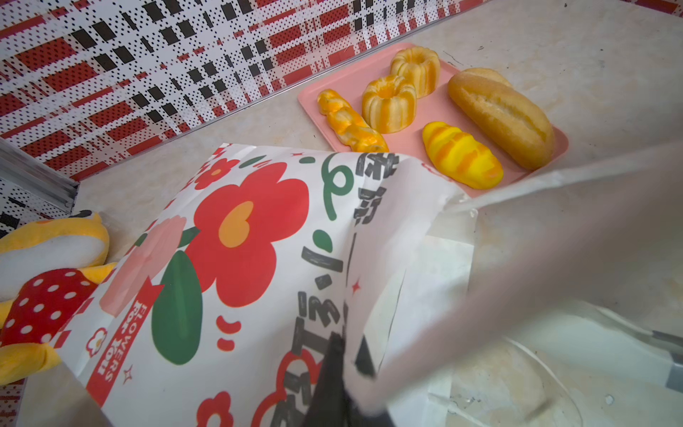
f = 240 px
Operator: What depth does the camera see the long loaf at (499, 110) at? Report lengths in millimetres.
Robot: 313 mm.
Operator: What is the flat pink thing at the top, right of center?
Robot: It's a pink tray with bread and pastry pieces on it.
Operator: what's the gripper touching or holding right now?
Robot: the white flower-print bag, it seems
Operator: Compare the point at (181, 258) with the point at (227, 403): which one is closer to the camera?
Robot: The point at (227, 403).
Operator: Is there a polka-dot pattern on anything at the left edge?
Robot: Yes, the plush-looking item there has a red part with white dots.
Operator: Estimate depth: the paper bag at (240, 259). Report lengths in millimetres.
Robot: 141 mm.
